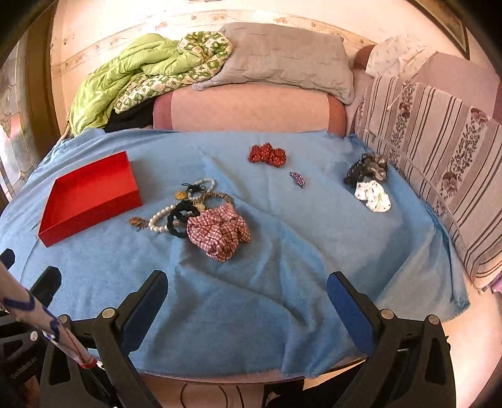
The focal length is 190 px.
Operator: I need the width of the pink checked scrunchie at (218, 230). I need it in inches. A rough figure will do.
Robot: 3
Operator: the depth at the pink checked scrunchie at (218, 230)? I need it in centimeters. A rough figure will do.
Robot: 23
